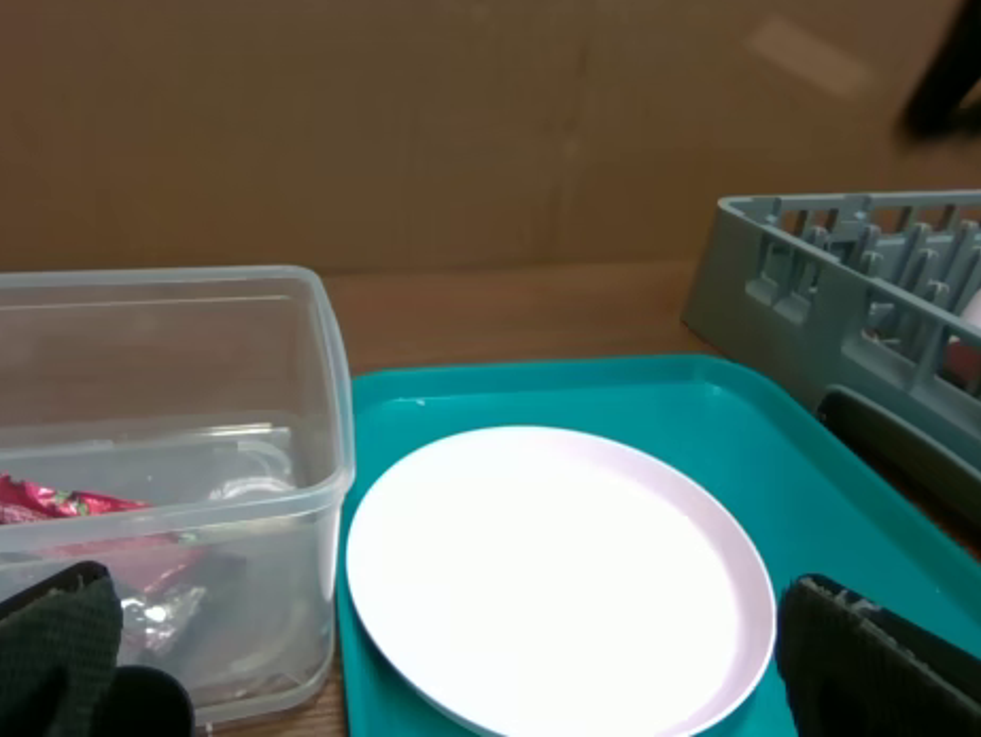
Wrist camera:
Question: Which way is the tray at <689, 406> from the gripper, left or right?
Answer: right

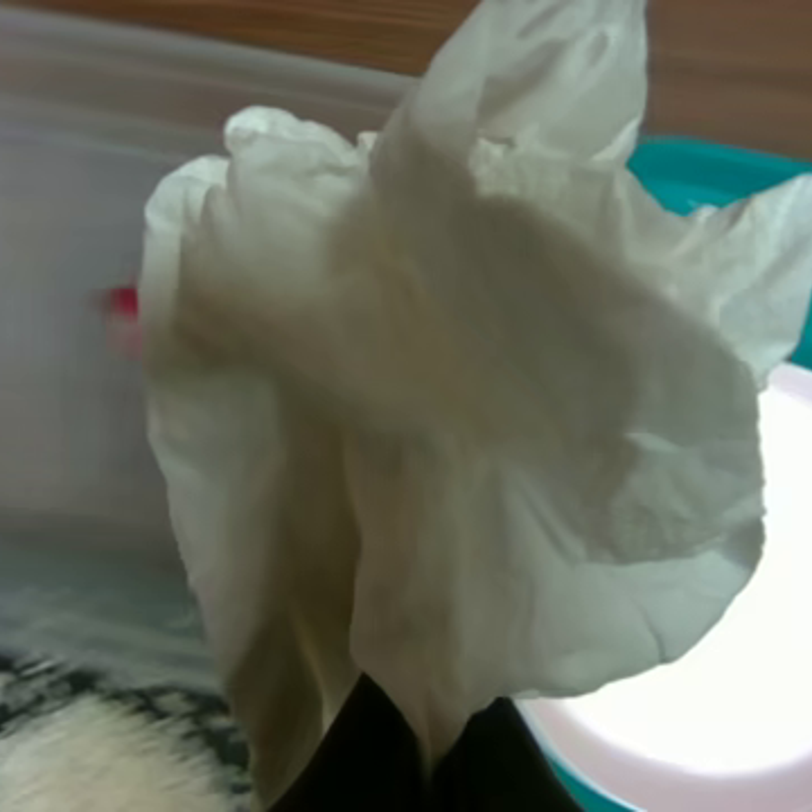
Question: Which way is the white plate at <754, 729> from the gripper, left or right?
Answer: right

